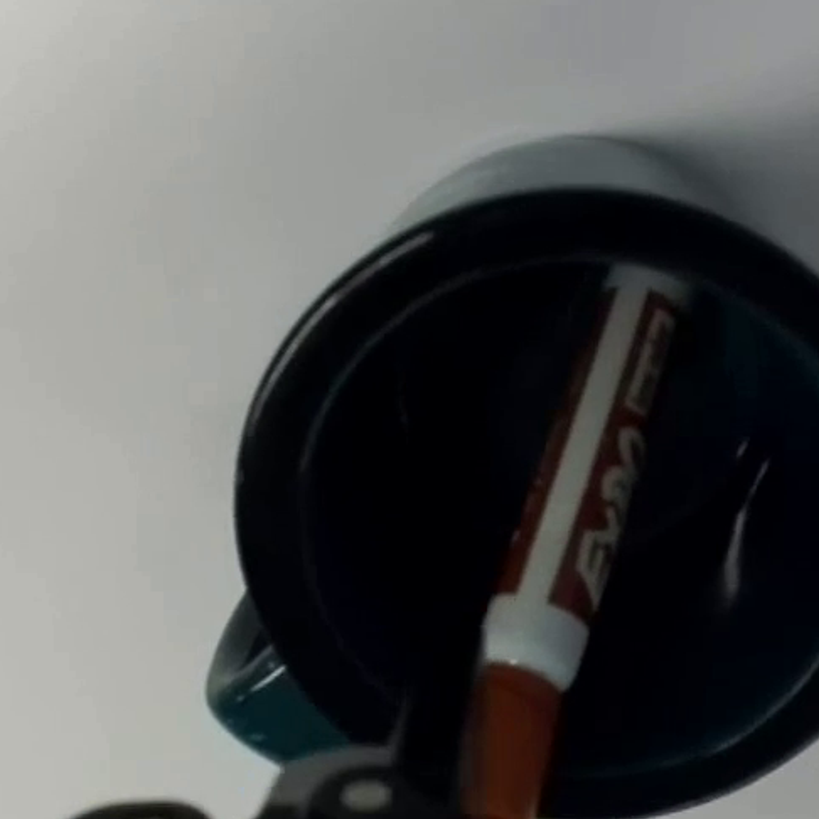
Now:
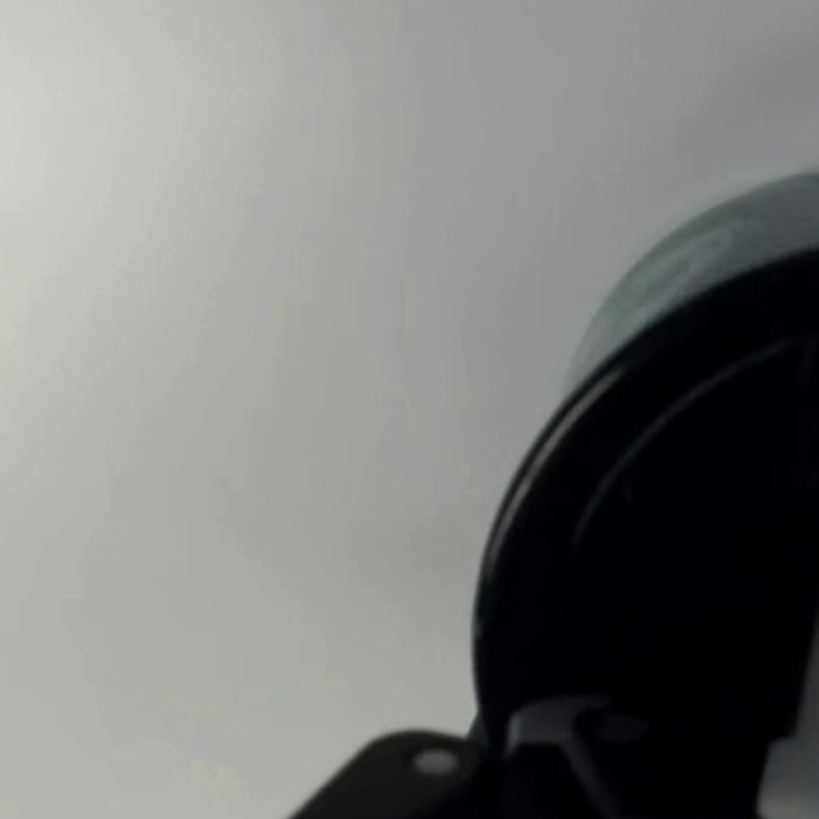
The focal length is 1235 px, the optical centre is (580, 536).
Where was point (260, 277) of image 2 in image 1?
[50, 159]
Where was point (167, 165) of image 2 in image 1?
out of view
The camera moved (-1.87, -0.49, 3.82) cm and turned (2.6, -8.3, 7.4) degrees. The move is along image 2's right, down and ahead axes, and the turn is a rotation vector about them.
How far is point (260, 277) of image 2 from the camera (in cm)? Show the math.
Match in image 1: (50, 159)
Lens distortion: small
Corrected for the turn = (50, 159) rotated by (-2.6, 8.3, -7.4) degrees = (218, 292)
Disparity in x = 218 − 260 = -42 px
Pixels from centre = 218 − 580 = -362 px
Depth = (focal length × move right − pixels from centre × move ahead) / disparity = (1235 × (-1.87) − (-362) × 3.82) / (-42) = (-2309.45 − (-1382.84)) / (-42) = -926.61 / (-42) = 22.1 cm
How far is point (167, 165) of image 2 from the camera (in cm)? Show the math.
Match in image 1: out of view, so can't triangulate
Depth by eye ≈ 21.8 cm
